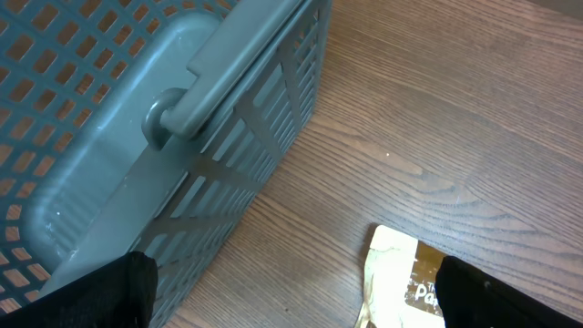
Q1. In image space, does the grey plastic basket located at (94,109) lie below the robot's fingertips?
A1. no

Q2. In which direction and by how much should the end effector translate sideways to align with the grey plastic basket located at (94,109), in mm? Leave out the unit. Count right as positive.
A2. -251

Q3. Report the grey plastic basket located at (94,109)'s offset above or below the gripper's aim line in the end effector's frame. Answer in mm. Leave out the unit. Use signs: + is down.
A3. 29

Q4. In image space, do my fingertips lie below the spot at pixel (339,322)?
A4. no

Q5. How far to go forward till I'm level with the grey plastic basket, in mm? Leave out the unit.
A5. 293

